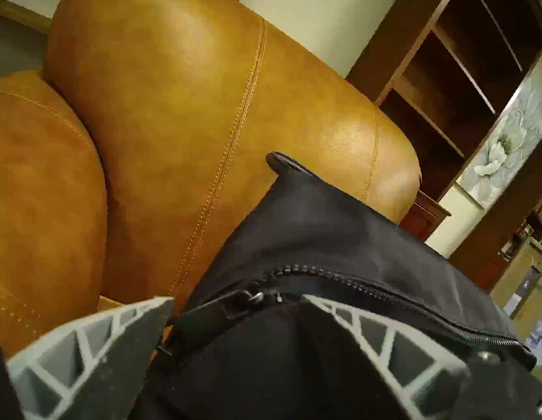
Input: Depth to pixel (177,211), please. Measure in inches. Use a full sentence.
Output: The photo places pixel (177,211) at a depth of 16.5 inches.
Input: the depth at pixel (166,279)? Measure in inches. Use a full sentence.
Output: Along the camera's viewing axis, pixel (166,279) is 16.8 inches out.
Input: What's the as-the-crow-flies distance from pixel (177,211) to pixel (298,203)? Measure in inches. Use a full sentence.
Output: In the real scene, pixel (177,211) and pixel (298,203) are separated by 11.1 inches, point to point.
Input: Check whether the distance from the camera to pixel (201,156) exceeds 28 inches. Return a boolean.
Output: False
